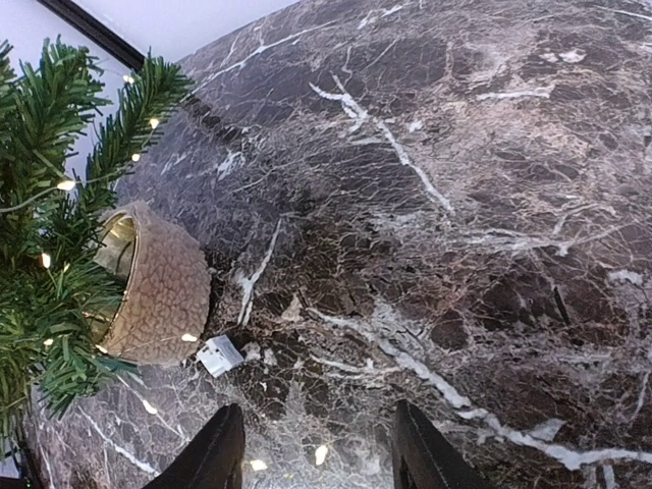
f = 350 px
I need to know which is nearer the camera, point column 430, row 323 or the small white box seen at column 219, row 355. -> point column 430, row 323
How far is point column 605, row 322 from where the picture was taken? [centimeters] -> roughly 10.1 cm
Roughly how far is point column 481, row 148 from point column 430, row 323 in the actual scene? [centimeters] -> roughly 9.1 cm
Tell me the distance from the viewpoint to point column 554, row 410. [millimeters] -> roughly 101 mm
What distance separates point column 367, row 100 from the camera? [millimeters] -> roughly 217 mm
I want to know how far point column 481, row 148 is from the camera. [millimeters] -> roughly 159 mm
